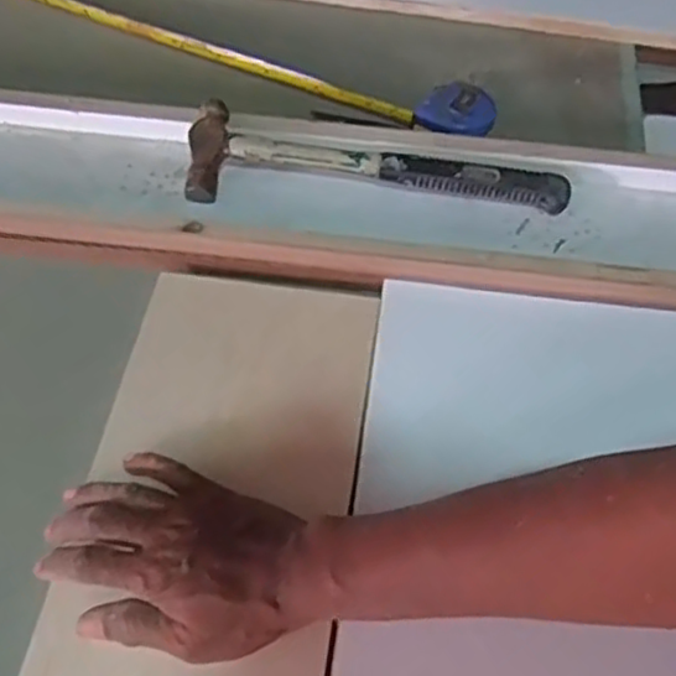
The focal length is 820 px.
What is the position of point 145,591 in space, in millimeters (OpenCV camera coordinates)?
(-109, 144, 465)

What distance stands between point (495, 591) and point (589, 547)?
2.28 inches

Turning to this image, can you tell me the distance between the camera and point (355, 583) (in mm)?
428

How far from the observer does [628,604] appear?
36.8 centimetres

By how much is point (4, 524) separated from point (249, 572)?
19.6 cm

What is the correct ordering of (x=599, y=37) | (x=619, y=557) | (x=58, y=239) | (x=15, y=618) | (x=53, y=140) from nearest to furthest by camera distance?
(x=619, y=557), (x=15, y=618), (x=58, y=239), (x=53, y=140), (x=599, y=37)

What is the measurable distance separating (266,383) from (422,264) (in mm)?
152

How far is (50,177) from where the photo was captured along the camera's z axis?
0.70 meters

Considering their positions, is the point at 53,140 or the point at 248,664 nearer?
the point at 248,664

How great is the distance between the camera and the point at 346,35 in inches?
33.40

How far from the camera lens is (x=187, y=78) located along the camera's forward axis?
0.83 meters

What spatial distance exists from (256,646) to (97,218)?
36.9cm

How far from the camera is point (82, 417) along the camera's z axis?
59.4cm

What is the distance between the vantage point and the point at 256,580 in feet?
1.49

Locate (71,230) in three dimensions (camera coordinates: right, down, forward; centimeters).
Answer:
(-21.3, -8.6, 65.3)

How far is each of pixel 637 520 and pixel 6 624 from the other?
39.4 cm

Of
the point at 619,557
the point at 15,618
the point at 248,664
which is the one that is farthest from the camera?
the point at 15,618

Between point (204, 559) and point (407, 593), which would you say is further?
point (204, 559)

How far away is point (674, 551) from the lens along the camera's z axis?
13.50 inches

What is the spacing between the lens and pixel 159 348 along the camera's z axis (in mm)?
597

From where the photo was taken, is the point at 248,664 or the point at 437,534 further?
the point at 248,664

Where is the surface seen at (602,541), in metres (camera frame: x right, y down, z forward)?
(0.116, 0.090, 0.359)

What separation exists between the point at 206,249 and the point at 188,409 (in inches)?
5.42
